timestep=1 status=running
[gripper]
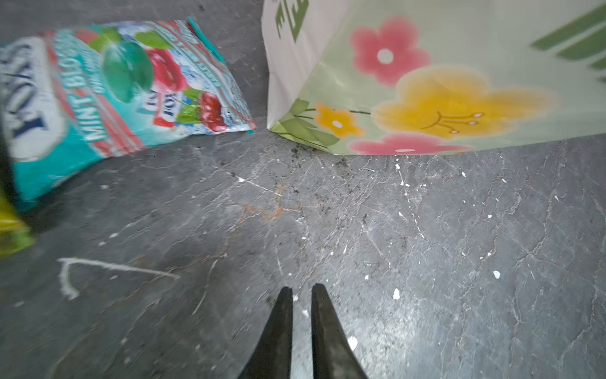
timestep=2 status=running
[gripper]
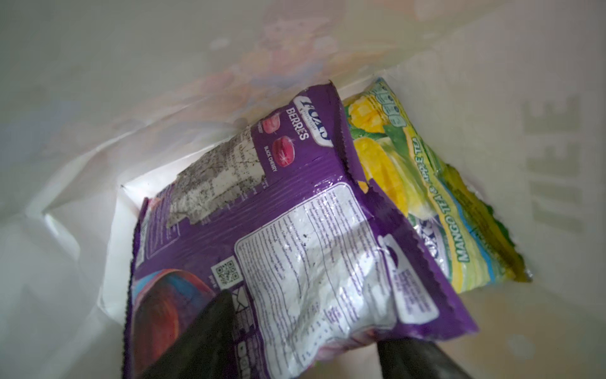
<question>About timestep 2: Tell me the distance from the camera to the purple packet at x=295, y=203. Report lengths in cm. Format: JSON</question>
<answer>{"value_cm": 9.7}</answer>
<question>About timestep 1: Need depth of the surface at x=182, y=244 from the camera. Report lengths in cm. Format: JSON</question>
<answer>{"value_cm": 14.8}</answer>
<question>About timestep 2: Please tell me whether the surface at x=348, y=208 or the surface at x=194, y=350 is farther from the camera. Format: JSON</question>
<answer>{"value": "surface at x=348, y=208"}</answer>
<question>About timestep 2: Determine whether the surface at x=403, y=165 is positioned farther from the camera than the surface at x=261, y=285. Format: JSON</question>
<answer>{"value": true}</answer>
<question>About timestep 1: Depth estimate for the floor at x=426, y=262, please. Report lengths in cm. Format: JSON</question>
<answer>{"value_cm": 18.8}</answer>
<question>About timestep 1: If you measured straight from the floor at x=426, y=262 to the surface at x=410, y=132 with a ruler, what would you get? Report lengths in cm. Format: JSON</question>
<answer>{"value_cm": 12.9}</answer>
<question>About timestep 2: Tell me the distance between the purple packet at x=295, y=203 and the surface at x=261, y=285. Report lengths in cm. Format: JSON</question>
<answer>{"value_cm": 3.5}</answer>
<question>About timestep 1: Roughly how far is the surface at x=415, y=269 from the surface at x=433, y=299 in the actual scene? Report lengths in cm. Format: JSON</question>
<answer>{"value_cm": 2.5}</answer>
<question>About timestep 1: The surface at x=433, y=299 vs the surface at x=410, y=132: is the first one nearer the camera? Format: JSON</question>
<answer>{"value": false}</answer>
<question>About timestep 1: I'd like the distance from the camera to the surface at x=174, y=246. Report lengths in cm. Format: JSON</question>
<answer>{"value_cm": 14.6}</answer>
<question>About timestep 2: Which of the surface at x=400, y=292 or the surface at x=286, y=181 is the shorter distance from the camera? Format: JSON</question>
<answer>{"value": "surface at x=400, y=292"}</answer>
